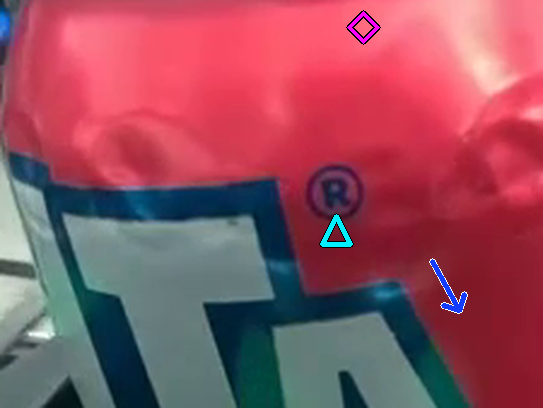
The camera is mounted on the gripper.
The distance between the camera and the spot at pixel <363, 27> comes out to 53 millimetres.
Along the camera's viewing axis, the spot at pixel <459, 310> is 60 millimetres out.
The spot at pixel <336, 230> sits 57 millimetres from the camera.
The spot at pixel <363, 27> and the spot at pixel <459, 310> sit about 23 millimetres from each other.
